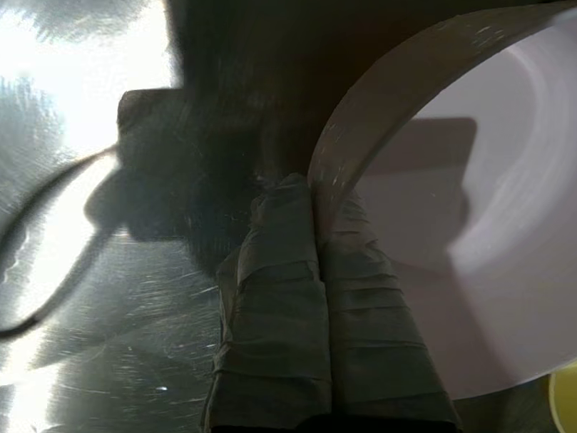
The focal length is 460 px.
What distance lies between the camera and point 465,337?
0.187 m

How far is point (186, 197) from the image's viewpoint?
169mm

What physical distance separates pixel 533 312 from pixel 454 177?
0.202 ft

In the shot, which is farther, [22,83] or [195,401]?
[195,401]

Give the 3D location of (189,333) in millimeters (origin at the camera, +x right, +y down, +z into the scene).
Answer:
(-41, 48, 186)

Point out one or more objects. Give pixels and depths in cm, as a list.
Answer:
- pink bowl (521,199): 19.0 cm

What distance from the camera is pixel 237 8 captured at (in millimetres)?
149

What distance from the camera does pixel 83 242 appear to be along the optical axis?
0.163m

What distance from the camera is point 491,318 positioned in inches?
7.46

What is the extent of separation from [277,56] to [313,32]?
1.5 cm

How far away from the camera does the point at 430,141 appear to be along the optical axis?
6.85 inches

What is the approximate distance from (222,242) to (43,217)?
0.213 feet

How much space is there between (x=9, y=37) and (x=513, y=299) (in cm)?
20.4

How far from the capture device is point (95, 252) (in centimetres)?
16.5

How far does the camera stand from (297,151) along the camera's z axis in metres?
0.172

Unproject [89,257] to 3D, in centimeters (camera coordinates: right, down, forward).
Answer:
(-7.4, 1.5, 16.5)
